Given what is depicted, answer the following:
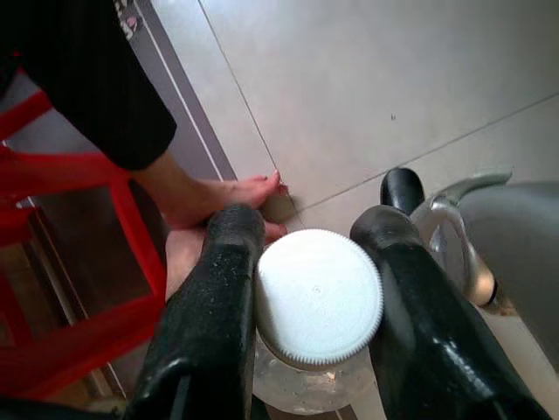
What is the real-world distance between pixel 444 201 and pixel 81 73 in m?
0.354

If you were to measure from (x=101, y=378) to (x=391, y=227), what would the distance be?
93.0 cm

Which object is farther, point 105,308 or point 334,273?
point 105,308

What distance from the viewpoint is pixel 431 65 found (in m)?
0.592

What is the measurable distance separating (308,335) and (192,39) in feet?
2.377

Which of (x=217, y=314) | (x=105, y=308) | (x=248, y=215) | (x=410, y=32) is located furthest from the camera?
(x=105, y=308)

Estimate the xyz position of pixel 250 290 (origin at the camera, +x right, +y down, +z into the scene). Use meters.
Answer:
(-0.006, 0.015, 0.067)

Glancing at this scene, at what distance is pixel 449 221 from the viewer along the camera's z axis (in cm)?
27.6

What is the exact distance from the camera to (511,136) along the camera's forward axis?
1.887 ft

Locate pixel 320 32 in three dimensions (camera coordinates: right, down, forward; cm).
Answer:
(6.7, -30.8, 62.5)

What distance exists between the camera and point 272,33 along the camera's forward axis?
644 millimetres

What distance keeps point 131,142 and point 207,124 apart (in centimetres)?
27.6

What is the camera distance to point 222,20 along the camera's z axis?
26.15 inches

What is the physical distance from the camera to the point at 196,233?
61.1cm

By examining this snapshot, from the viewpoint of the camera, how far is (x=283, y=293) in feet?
0.244

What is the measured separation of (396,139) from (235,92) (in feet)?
1.011

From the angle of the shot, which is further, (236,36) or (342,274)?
(236,36)

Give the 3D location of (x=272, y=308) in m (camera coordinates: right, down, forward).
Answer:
(-0.002, 0.021, 0.073)

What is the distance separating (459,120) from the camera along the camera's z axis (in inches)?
23.23

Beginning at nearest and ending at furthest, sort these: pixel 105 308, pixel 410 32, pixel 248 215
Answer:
pixel 248 215 → pixel 410 32 → pixel 105 308

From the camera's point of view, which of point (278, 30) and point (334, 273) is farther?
point (278, 30)

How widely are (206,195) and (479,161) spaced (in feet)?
1.498

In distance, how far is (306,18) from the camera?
62.8cm
